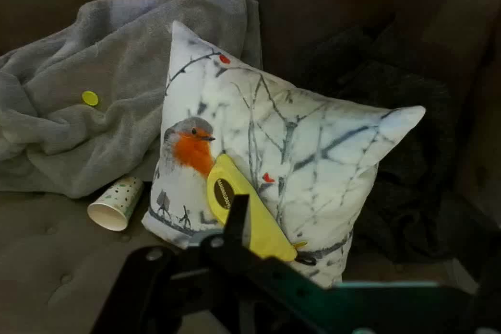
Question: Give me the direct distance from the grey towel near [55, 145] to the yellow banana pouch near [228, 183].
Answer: 42.2 centimeters

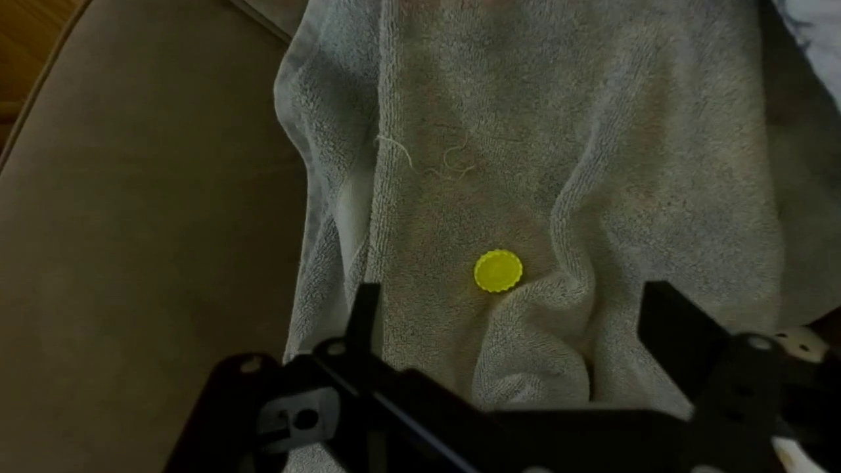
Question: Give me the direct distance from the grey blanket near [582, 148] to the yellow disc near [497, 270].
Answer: 9.1 centimeters

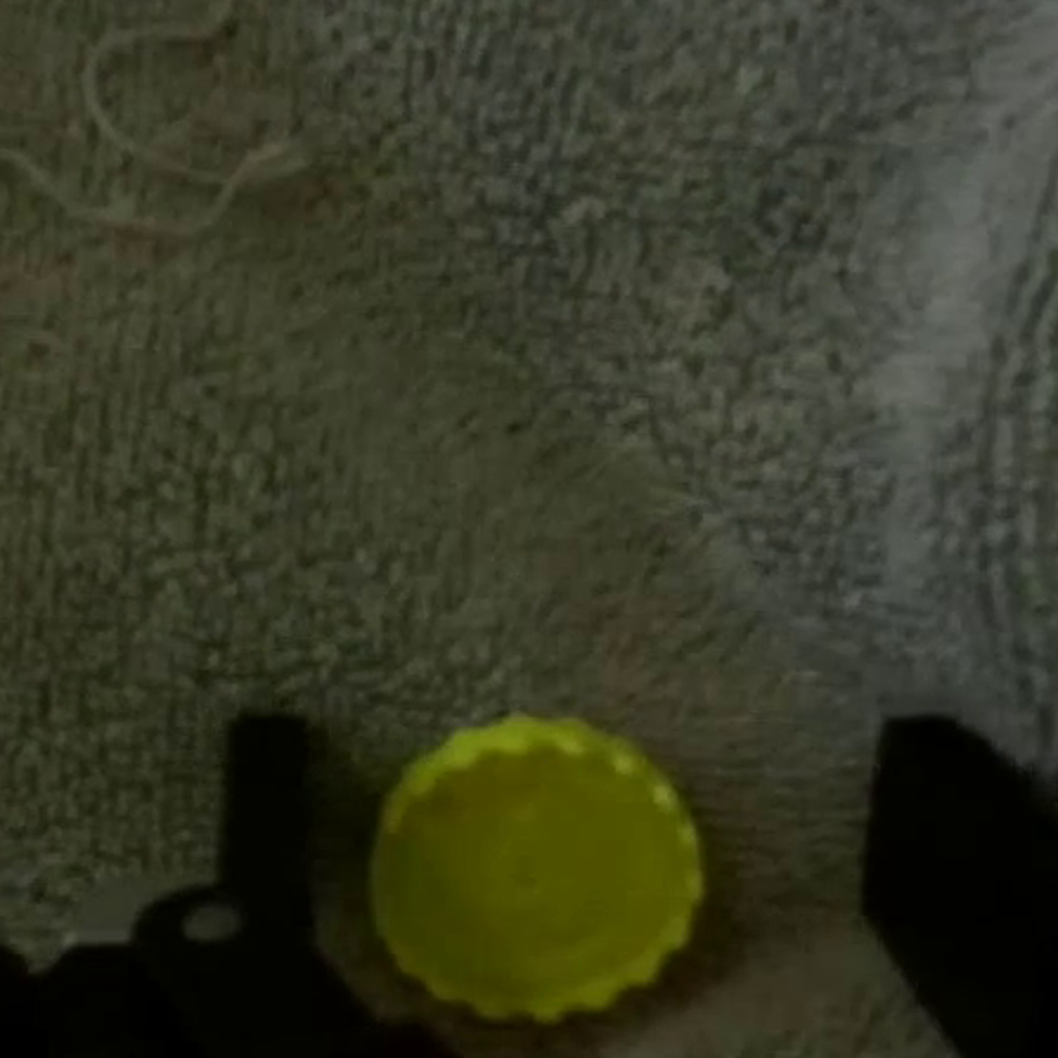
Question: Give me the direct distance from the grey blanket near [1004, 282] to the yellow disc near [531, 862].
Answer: 6.4 centimeters

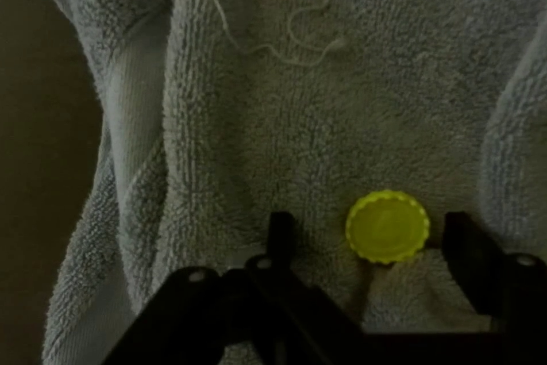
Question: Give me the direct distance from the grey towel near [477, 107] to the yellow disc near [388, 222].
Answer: 5.0 centimeters

